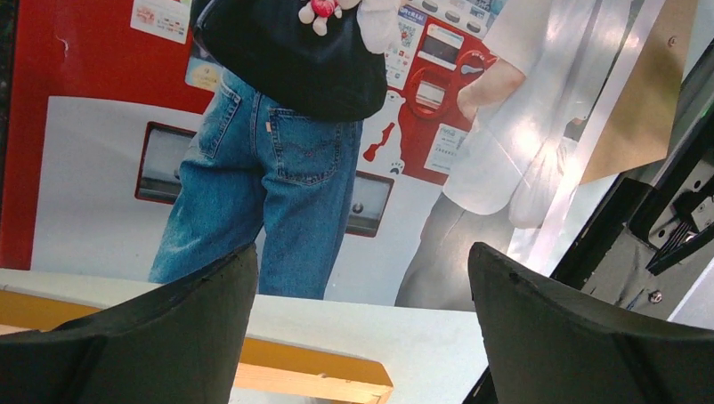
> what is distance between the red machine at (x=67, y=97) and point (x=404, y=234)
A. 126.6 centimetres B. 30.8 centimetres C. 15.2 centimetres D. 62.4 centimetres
C
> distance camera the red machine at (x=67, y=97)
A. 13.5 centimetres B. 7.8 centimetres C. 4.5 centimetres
A
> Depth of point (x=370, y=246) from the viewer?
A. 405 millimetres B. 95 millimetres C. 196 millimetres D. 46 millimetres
C
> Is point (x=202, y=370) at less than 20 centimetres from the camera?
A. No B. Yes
B
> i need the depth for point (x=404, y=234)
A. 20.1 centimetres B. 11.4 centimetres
A
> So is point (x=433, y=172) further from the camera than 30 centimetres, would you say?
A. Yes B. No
B
